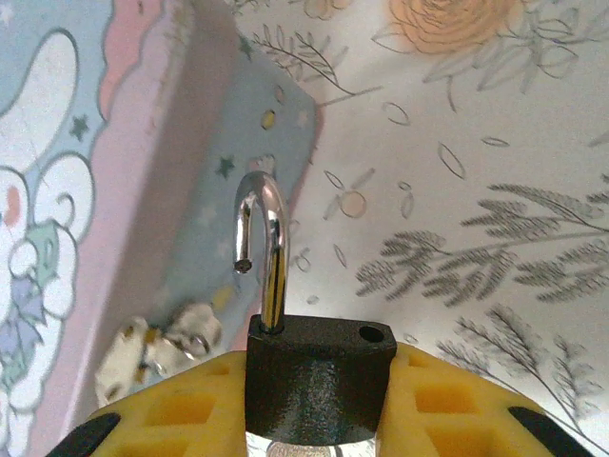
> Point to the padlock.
[319, 376]
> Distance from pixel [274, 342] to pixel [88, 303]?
Roughly 0.041 meters.
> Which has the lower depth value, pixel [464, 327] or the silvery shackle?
The silvery shackle.
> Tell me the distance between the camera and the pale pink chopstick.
Not visible.
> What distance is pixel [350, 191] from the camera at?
Roughly 0.132 meters.
